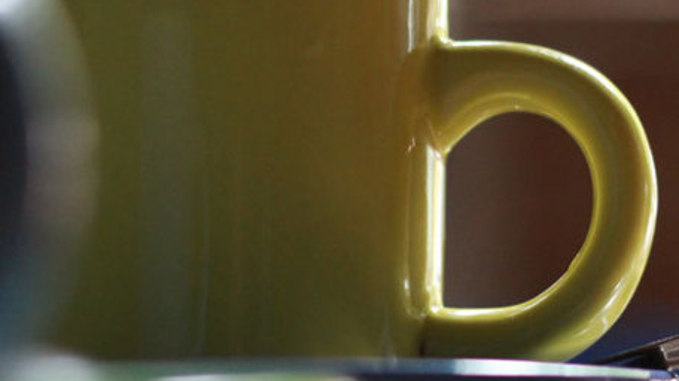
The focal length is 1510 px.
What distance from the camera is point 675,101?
260 centimetres

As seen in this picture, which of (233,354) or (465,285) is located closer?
(233,354)

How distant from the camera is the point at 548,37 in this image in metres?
2.62

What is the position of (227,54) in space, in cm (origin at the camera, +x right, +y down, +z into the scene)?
(-3, -3, 36)

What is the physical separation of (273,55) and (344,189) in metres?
0.04

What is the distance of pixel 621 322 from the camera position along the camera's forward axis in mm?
2371

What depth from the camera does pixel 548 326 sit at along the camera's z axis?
1.25 ft

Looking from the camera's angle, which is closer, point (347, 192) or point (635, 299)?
point (347, 192)

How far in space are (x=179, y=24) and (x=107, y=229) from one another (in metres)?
0.05

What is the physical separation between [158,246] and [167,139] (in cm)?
3

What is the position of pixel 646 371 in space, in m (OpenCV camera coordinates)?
(0.06, 0.04, 0.29)

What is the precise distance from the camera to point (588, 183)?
2.61 metres

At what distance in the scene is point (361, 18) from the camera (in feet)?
1.23

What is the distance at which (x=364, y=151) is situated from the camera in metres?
0.37

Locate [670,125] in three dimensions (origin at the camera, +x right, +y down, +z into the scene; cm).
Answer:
(57, -11, 260)

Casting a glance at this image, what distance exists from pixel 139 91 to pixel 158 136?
12 mm

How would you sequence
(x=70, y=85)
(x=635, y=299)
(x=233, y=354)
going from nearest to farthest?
(x=70, y=85) → (x=233, y=354) → (x=635, y=299)

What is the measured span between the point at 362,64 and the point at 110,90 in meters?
0.06

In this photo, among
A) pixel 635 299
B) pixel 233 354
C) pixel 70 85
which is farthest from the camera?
pixel 635 299

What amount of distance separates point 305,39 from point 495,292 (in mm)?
2242

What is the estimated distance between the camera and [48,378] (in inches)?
8.0

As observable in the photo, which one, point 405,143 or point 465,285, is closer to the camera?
point 405,143

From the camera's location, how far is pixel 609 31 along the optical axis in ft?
8.62
